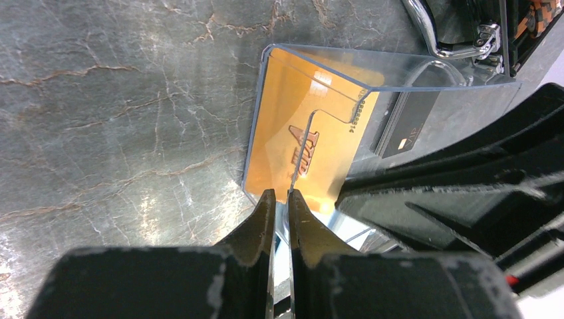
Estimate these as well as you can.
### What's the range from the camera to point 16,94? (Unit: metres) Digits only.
0.092

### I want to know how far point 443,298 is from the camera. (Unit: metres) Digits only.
0.030

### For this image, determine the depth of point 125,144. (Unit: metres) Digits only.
0.122

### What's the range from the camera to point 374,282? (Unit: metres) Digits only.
0.031

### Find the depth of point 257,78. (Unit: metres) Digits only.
0.144

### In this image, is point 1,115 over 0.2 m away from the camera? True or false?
False.

